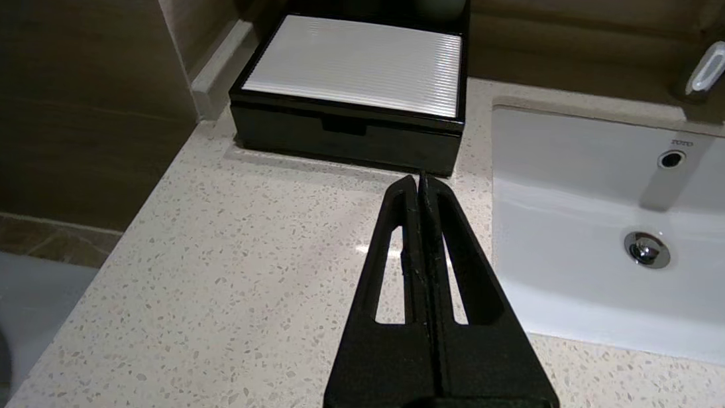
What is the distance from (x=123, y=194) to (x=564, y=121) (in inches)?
23.26

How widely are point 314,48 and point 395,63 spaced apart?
0.279 feet

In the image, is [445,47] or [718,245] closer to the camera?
[445,47]

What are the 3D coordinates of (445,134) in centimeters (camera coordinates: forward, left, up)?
(38.3, -7.4, 6.2)

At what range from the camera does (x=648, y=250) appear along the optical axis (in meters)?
0.552

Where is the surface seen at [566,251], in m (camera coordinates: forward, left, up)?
(0.546, -0.265, -0.062)

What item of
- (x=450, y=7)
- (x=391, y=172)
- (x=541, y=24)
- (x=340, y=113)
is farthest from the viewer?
(x=541, y=24)

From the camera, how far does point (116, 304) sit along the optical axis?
0.336 m

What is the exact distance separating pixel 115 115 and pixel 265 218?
0.241 meters

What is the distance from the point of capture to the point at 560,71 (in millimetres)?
545

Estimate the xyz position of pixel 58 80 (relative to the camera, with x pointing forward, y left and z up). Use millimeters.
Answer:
(471, 320, 130)

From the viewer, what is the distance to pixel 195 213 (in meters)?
0.392

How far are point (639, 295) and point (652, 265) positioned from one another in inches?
2.25

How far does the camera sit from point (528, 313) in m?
0.481

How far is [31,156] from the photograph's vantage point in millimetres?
587

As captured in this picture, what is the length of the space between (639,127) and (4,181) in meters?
0.870

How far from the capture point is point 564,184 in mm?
581

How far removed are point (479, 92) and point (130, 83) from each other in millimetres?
385

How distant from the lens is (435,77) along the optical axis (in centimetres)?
41.9

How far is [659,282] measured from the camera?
520mm

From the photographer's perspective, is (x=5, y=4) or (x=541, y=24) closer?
(x=5, y=4)

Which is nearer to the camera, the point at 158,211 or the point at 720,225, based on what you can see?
the point at 158,211

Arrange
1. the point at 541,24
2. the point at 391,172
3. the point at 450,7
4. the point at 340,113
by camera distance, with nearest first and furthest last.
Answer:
the point at 340,113, the point at 391,172, the point at 450,7, the point at 541,24
